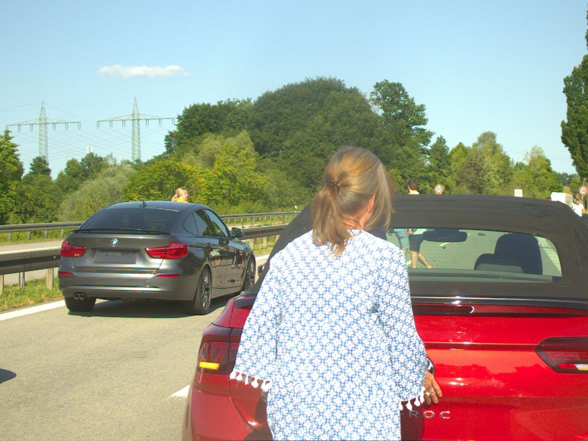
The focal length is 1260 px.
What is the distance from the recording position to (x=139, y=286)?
15461 mm

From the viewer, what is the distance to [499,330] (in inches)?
160

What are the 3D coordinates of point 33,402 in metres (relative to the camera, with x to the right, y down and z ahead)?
(-1.93, 1.34, 9.38)

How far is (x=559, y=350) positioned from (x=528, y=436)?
0.29 metres

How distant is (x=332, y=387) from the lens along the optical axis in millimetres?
3558

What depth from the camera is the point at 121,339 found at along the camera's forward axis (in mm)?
13489

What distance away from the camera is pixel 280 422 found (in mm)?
3625

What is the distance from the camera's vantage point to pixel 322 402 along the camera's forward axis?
11.6ft

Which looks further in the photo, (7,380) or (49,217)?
(49,217)

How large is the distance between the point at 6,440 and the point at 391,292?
4.93 meters

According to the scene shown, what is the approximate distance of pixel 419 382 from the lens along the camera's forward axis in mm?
3694

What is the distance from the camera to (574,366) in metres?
4.04

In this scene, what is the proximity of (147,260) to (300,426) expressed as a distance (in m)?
12.2

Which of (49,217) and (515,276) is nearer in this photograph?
(515,276)

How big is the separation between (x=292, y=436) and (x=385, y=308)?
449 millimetres

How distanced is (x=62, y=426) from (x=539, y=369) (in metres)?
5.07

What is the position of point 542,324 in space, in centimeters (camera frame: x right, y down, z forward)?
(79, 33, 399)

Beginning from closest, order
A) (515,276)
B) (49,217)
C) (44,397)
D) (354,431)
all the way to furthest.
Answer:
(354,431)
(515,276)
(44,397)
(49,217)

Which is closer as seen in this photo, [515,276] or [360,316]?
[360,316]

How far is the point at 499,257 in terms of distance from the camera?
395cm

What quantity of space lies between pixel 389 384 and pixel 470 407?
467mm

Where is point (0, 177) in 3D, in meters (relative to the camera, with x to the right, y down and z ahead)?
(-16.72, -2.45, 71.88)

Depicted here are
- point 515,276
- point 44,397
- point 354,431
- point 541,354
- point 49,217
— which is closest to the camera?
point 354,431
